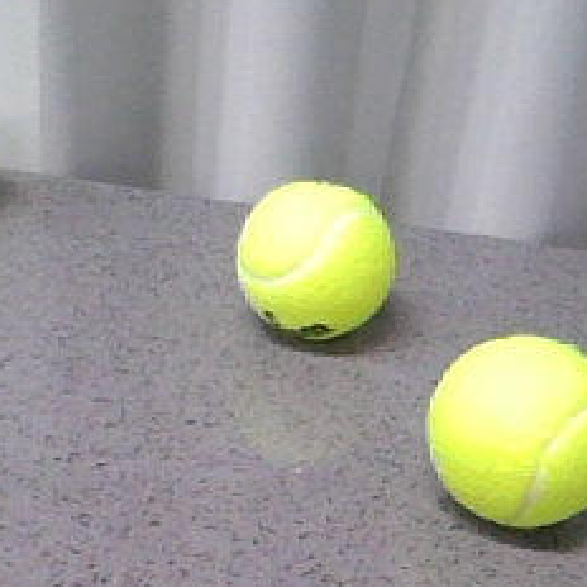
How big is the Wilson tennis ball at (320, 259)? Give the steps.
True size ≈ 6.6 cm
Edge pixels: (239, 259), (395, 259)
Size in pixels = 395 - 239 = 156 px
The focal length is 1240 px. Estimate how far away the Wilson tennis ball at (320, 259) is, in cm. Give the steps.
Depth = focal length · true size / size in pixels = 1240 · 6.6 / 156 = 52.5 cm
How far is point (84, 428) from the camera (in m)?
0.466
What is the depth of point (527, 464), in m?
0.405
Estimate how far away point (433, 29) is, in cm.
62.7
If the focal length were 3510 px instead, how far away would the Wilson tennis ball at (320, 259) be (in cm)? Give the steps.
Depth = focal length · true size / size in pixels = 3510 · 6.6 / 156 = 148.5 cm
